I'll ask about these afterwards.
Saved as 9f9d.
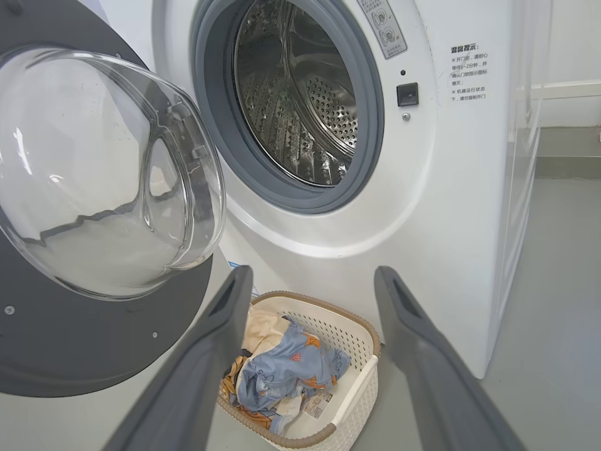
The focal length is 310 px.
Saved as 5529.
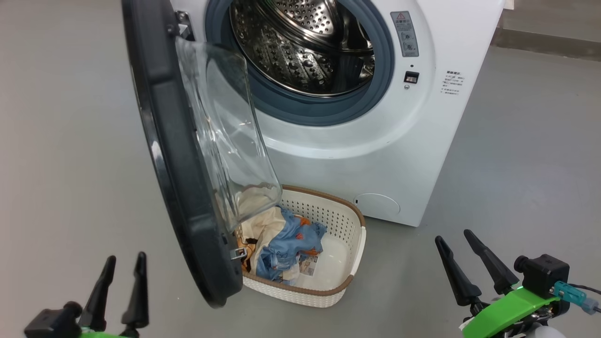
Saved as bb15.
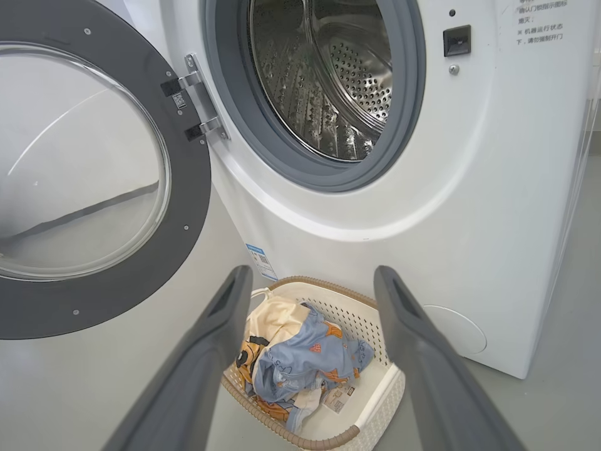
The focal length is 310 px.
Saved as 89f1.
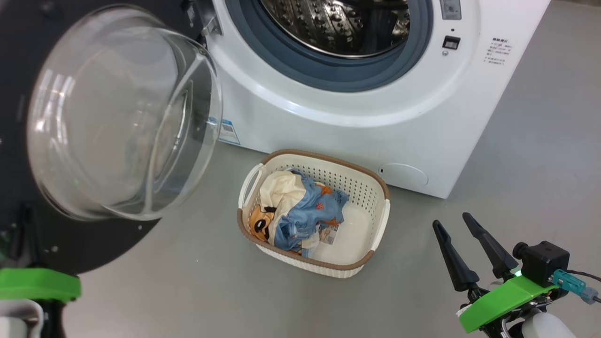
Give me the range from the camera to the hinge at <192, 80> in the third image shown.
I'd say 47.5 cm.
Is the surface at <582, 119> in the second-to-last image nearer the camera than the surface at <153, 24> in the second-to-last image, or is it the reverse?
The surface at <582, 119> in the second-to-last image, it seems.
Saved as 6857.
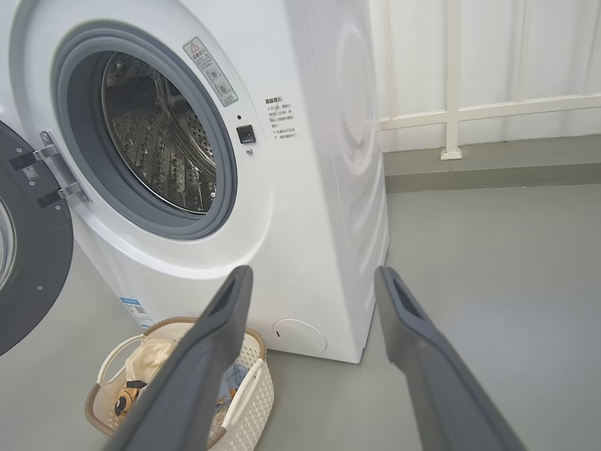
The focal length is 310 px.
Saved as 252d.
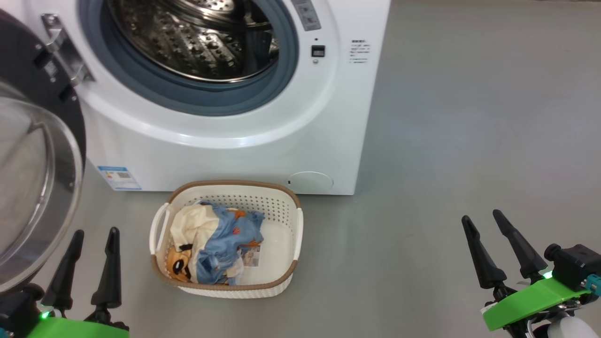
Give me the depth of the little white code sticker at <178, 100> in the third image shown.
I'd say 47.4 cm.
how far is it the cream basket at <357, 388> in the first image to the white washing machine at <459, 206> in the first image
That's roughly 24.5 cm.
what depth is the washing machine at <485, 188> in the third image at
Estimated at 28.0 cm.
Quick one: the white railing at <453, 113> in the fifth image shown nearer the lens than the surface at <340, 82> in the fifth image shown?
Nope
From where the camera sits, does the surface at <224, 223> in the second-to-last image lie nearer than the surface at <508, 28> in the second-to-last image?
Yep
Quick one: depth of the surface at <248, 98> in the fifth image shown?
Its depth is about 35.0 cm.
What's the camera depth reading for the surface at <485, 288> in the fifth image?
Maybe 64.2 cm.
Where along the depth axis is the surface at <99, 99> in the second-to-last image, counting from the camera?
Its depth is about 51.2 cm.
